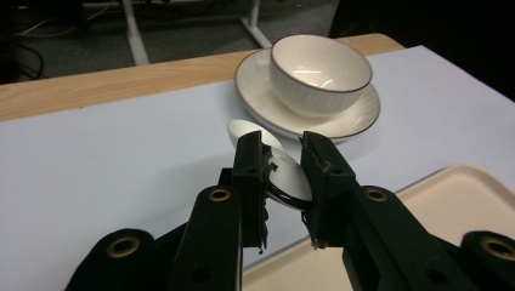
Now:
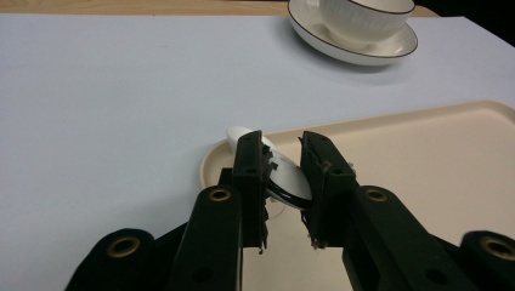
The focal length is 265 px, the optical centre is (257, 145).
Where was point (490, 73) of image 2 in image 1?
[456, 118]
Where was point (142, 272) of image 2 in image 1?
on the gripper
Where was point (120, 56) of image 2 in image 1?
[32, 181]
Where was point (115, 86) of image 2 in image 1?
[22, 235]
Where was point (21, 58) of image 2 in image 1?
out of view
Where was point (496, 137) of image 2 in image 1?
[473, 213]
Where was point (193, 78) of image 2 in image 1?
[126, 198]
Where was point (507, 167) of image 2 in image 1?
hidden
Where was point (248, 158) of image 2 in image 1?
on the gripper
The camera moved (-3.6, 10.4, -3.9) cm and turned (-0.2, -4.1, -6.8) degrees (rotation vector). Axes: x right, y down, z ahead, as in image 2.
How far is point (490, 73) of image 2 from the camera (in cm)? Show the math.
In image 1: (456, 118)
Lens distortion: small
With the camera's turn undone = (456, 118) rotated by (0.2, 4.1, 6.8) degrees = (489, 142)
Shift in y = 142 - 73 = 69 px
Pixels from centre = 142 - 145 = -3 px
Depth = (focal length * move down - pixels from centre * move ahead) / shift = (265 * 10.4 - (-3) * (-3.9)) / 69 = (2756 - 11.7) / 69 = 2744.3 / 69 = 39.8 cm
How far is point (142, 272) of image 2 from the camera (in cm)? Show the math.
In image 1: it moves with the camera, so can't triangulate
Estimated depth ≈ 5.3 cm
